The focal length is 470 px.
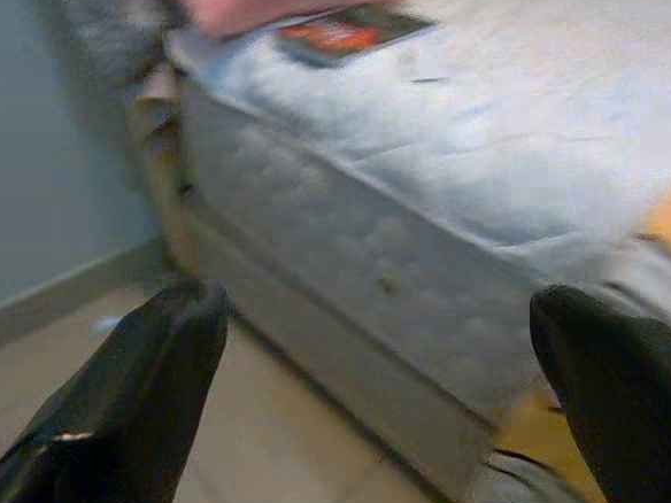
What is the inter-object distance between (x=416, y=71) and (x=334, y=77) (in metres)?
0.105

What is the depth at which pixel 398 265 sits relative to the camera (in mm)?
526

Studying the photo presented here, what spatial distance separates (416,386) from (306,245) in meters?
0.243

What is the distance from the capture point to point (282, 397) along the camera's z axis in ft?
2.890

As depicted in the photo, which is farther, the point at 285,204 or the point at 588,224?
the point at 285,204

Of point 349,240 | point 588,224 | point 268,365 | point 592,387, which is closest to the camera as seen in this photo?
point 592,387

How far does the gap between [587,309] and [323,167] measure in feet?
1.629

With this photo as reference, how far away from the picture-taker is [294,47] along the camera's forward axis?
0.638 m

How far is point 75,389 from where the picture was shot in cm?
6.2

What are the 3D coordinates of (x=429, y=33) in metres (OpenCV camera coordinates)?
(0.137, -0.317, 0.673)

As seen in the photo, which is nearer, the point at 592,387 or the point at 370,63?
the point at 592,387

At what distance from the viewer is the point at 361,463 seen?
2.617 ft

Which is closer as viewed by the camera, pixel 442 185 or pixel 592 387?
pixel 592 387

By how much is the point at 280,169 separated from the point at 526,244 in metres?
0.347

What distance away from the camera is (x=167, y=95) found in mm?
767

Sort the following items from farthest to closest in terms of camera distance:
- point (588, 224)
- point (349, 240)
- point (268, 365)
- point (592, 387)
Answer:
point (268, 365)
point (349, 240)
point (588, 224)
point (592, 387)

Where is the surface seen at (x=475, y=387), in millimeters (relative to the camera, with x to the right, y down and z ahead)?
(153, 150, 503)

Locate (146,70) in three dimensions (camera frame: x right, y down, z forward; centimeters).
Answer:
(-30.9, -29.5, 76.1)

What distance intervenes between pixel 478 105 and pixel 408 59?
0.545 feet

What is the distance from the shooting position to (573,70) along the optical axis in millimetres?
572

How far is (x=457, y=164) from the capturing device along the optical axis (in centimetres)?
45.8

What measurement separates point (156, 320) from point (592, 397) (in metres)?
0.076

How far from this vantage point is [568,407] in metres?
0.089
